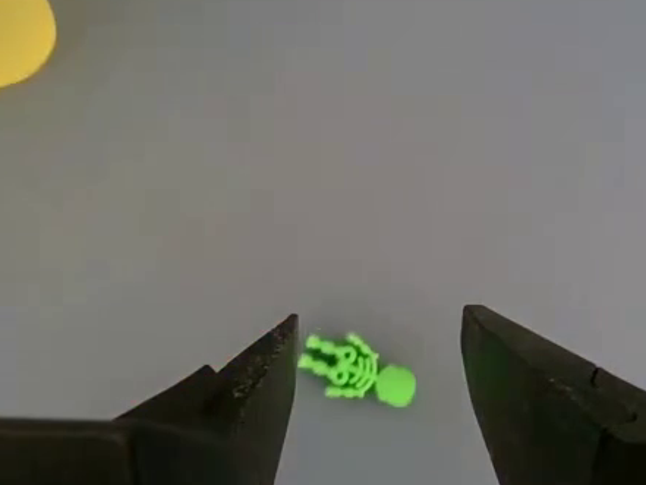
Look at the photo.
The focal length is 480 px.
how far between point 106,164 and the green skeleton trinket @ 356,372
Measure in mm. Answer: 103 mm
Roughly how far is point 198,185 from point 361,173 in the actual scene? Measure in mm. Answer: 55 mm
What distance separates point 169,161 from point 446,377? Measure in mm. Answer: 114 mm
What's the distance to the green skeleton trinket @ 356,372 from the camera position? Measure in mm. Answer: 139 mm
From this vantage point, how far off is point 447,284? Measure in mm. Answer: 159 mm
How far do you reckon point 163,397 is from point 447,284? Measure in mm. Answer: 115 mm
